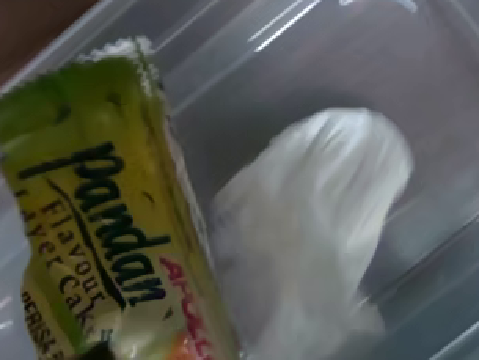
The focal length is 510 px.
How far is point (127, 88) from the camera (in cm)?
11.6
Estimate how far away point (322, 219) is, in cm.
20.4
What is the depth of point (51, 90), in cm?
11.7
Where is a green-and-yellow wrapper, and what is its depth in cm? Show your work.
Location: (117, 286)
Opposite edges: (22, 300), (204, 249)
Size in pixels = sqrt((204 - 22)**2 + (300 - 249)**2) = 189 px
Actual size ~ 4.6 cm
Depth = focal length * actual size / size in pixels = 510 * 4.6 / 189 = 12.4 cm
